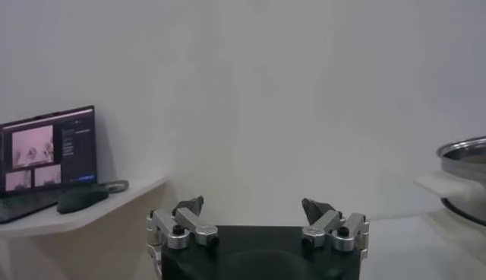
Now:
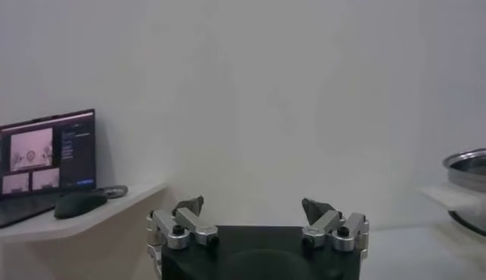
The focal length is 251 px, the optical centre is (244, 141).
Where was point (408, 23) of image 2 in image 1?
[405, 14]
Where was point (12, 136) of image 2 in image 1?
[13, 134]
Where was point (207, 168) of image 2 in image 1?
[207, 162]
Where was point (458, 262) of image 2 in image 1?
[452, 250]
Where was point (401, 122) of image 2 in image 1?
[398, 113]
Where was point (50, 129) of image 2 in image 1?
[50, 126]
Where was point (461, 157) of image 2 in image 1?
[454, 146]
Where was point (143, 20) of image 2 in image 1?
[140, 15]
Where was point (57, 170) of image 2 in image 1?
[58, 166]
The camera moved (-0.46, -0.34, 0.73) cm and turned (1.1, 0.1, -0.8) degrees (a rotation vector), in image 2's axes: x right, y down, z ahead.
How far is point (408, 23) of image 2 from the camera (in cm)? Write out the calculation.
Match in image 1: (405, 14)
Lens distortion: small
With the camera's turn undone = (405, 14) rotated by (-1.1, -0.1, 0.8) degrees = (405, 22)
Shift in x = 405 − 408 = -3 px, too small to triangulate
Estimated depth ≈ 62.9 cm
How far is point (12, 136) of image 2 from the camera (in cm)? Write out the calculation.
Match in image 1: (13, 134)
Lens distortion: small
With the camera's turn undone = (13, 134) rotated by (-1.1, -0.1, 0.8) degrees = (12, 136)
Shift in x = 12 − 12 = 0 px, too small to triangulate
Estimated depth ≈ 83.2 cm
